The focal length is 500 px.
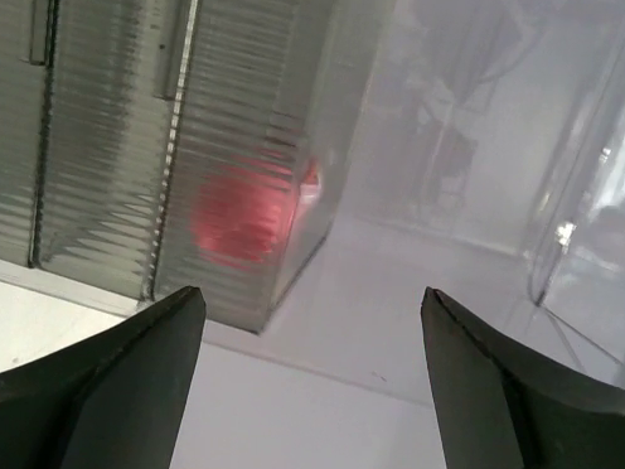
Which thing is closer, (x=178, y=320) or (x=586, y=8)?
(x=178, y=320)

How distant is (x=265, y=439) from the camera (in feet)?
1.89

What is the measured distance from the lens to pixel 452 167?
0.43 m

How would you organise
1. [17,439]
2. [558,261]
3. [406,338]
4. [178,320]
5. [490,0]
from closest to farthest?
[17,439] < [178,320] < [490,0] < [558,261] < [406,338]

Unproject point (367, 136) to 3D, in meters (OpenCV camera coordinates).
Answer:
(0.047, -0.083, 0.420)

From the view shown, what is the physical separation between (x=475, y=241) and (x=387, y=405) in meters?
0.21

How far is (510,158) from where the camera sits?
16.81 inches

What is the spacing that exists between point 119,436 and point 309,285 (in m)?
0.41

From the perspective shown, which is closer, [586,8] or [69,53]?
[69,53]

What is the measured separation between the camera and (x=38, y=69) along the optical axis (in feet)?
0.62

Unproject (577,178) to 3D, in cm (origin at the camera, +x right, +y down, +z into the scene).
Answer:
(23.4, -5.0, 42.5)

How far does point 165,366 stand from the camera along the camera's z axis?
118mm

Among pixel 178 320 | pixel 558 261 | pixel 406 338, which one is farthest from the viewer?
pixel 406 338

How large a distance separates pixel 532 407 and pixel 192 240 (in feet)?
0.51

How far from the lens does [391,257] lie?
472 millimetres

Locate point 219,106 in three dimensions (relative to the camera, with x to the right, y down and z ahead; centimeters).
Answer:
(-3.4, -4.7, 18.3)

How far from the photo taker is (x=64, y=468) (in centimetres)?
7.5

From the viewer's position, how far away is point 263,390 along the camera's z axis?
1.808 ft

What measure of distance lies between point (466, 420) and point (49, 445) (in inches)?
2.96

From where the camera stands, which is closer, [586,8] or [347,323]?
[586,8]

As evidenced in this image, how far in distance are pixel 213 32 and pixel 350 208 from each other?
0.926ft

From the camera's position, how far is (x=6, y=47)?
18.8 cm

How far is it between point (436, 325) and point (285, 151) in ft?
0.29
